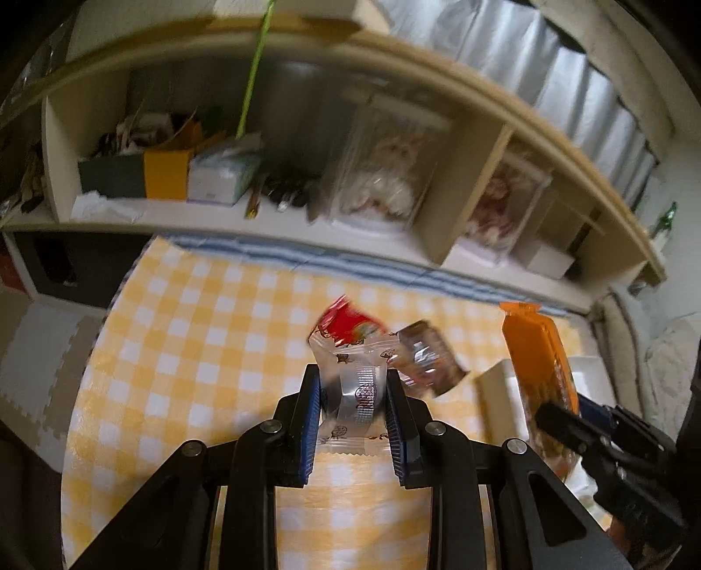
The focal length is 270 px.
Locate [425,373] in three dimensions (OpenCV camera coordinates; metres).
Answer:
(0.081, 0.069, 0.291)

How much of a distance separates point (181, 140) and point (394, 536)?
1.922 ft

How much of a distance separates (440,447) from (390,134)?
414 mm

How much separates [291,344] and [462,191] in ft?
0.999

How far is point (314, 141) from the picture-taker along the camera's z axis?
51.0cm

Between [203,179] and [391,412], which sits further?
[203,179]

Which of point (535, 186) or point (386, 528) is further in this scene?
point (535, 186)

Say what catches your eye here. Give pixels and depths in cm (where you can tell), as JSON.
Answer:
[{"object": "yellow checked table", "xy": [184, 351], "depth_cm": 23.0}, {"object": "tissue box", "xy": [224, 176], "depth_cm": 36.5}, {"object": "blue striped band", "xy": [351, 261]}, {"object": "brown packet", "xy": [427, 362], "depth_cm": 29.4}, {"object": "small clear snack packet", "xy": [357, 373]}, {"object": "red packet", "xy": [346, 322], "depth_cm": 29.1}]

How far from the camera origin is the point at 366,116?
1.061 feet

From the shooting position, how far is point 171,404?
0.197 meters

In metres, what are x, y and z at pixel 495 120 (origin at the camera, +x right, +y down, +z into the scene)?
(0.190, -0.244, 0.272)

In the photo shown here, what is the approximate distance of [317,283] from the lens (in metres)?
0.332

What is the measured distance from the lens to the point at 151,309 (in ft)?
0.766

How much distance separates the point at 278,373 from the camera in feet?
0.834

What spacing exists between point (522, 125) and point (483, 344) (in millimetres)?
305

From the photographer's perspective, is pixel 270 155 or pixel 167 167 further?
pixel 270 155

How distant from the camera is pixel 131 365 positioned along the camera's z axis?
0.642 feet

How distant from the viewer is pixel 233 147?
15.22 inches
